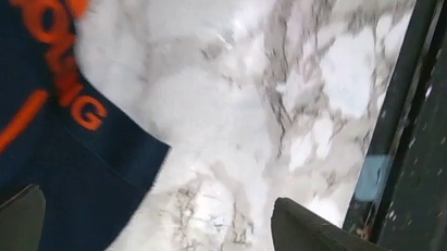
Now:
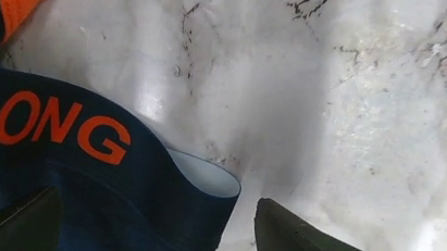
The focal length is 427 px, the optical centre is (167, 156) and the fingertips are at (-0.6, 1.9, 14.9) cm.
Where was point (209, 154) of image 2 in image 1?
[150, 130]
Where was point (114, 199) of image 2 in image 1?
[89, 153]
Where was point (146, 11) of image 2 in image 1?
[127, 41]
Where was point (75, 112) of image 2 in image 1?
[77, 90]
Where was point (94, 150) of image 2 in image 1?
[80, 118]
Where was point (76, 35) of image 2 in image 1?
[85, 47]
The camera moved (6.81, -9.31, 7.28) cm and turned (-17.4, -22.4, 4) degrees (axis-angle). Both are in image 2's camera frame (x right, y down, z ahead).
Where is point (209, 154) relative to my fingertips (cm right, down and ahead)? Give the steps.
Match in image 1: (150, 130)
Lens distortion: small
With the camera's turn undone = (150, 130) rotated by (17.4, 22.4, -4) degrees = (323, -20)
Shift in y = -20 - 154 = -174 px
Pixels from centre = -20 - 156 = -176 px
Depth = (focal length * move down - pixels from centre * move ahead) / shift = (427 * (-9.31) - (-176) * 7.28) / (-174) = (-3975.37 - (-1281.28)) / (-174) = -2694.09 / (-174) = 15.5 cm
Right of the camera = (x - centre x) * depth / focal length = (209 - 167) * 15.5 / 427 = 1.5 cm
Down from the camera = (y - centre y) * depth / focal length = (154 - 156) * 15.5 / 427 = -0.1 cm
Offset = (right, down, depth) - fingertips = (1.5, -0.1, 15.5) - (-0.6, 1.9, 14.9) = (2.1, -2.0, 0.6) cm
Between the fingers? no
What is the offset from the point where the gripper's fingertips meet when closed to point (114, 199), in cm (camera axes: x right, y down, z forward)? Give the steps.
Match in image 1: (89, 153)
Lens distortion: small
With the camera's turn undone = (89, 153) rotated by (17.4, 22.4, -4) degrees = (255, 17)
Shift in y = 17 - 199 = -182 px
Pixels from centre = 17 - 156 = -139 px
Depth = (focal length * move down - pixels from centre * move ahead) / shift = (427 * (-9.31) - (-139) * 7.28) / (-182) = (-3975.37 - (-1011.92)) / (-182) = -2963.45 / (-182) = 16.3 cm
Right of the camera = (x - centre x) * depth / focal length = (114 - 167) * 16.3 / 427 = -2.0 cm
Down from the camera = (y - centre y) * depth / focal length = (199 - 156) * 16.3 / 427 = 1.6 cm
Offset = (right, down, depth) - fingertips = (-2.0, 1.6, 16.3) - (-0.6, 1.9, 14.9) = (-1.4, -0.3, 1.4) cm
Between the fingers? maybe
